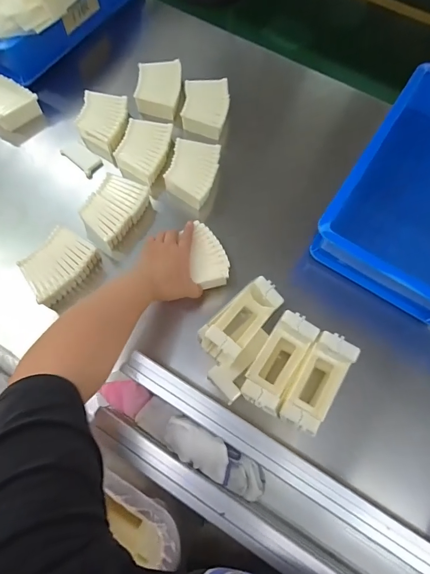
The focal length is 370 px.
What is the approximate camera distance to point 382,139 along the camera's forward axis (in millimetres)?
580

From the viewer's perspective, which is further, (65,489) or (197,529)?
(197,529)

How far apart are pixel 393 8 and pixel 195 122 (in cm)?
220.1

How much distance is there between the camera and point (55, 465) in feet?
0.754

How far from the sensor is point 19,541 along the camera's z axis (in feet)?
0.628

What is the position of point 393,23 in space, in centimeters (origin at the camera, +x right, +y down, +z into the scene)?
(104.4, -153.7, 215.2)

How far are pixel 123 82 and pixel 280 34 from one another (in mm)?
1354

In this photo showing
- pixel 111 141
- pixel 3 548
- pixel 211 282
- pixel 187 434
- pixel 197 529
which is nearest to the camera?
pixel 3 548

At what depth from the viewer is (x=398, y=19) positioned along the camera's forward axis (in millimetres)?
2122

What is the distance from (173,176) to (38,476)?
1.658ft

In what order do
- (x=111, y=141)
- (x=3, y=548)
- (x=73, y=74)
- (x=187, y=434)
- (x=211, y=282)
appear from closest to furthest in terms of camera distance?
1. (x=3, y=548)
2. (x=187, y=434)
3. (x=211, y=282)
4. (x=111, y=141)
5. (x=73, y=74)

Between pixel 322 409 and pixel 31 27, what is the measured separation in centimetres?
79.5

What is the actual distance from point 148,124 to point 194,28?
0.929 feet

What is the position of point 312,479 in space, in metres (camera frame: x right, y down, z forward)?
(0.107, 0.212, 0.405)

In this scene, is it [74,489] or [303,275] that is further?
[303,275]

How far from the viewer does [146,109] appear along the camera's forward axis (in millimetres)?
706

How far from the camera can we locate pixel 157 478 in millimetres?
394

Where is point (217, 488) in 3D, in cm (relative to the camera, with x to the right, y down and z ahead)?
(0.3, 22.5, 41.2)

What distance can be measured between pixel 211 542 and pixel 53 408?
276 millimetres

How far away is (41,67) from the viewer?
0.738 m

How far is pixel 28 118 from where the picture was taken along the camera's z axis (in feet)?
2.325

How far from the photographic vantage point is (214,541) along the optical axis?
1.404 ft

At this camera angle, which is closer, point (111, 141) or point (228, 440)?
point (228, 440)
